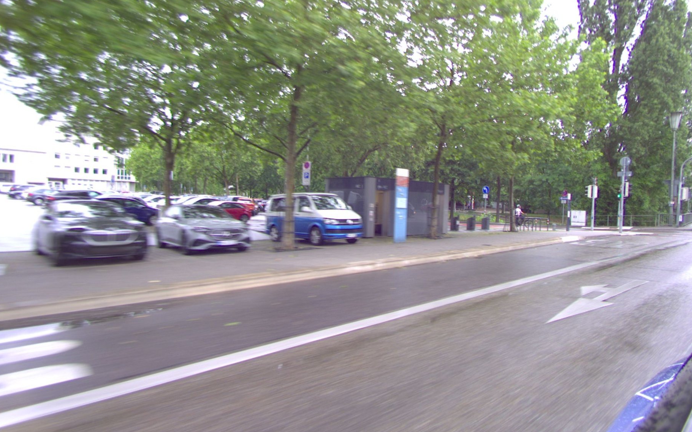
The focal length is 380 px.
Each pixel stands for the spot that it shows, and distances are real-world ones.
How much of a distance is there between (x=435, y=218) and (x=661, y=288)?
10.3 metres

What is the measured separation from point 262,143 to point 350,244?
16.1 metres

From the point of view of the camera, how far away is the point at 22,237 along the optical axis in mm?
13564

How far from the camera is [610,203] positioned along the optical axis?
34576mm

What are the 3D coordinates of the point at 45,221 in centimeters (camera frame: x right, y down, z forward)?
(-746, 12, 937)

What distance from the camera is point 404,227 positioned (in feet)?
59.2

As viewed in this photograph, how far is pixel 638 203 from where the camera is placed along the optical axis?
3520 centimetres

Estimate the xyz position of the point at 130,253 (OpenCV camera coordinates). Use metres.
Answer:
(-4.91, 0.83, 8.63)

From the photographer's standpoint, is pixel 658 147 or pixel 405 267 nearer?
pixel 405 267

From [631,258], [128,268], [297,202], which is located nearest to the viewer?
[128,268]

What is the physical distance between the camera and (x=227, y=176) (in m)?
69.2

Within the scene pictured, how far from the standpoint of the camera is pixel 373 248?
39.4 ft

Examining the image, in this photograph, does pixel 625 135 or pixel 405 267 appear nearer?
pixel 405 267

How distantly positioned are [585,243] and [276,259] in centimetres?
1378

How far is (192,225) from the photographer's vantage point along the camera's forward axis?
10487mm

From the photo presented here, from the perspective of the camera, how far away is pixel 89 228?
27.0ft

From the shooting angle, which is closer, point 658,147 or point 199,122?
point 199,122

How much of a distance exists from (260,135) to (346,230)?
11.7 meters

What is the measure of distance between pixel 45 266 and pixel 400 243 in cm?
1038

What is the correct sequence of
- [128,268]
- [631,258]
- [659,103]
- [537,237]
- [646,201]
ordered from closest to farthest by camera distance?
[128,268] → [631,258] → [537,237] → [659,103] → [646,201]

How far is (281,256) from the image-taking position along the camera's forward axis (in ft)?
32.7

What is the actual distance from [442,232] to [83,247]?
15999 mm

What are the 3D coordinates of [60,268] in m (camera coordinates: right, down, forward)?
(-5.97, 1.07, 7.92)
